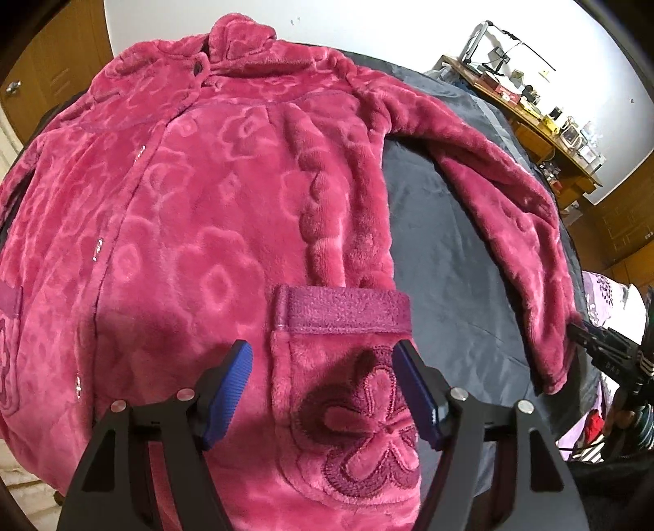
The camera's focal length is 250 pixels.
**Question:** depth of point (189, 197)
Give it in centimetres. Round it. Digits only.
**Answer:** 16

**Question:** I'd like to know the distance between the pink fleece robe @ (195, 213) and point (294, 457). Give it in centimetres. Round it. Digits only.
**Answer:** 18

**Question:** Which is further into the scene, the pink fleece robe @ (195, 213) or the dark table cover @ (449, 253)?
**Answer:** dark table cover

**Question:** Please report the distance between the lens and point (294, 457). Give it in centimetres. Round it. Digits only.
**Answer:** 12

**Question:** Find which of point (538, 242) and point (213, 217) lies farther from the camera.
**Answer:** point (538, 242)

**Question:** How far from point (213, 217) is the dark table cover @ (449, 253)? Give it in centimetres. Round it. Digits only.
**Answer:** 21

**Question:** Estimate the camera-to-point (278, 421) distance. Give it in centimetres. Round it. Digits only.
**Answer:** 13

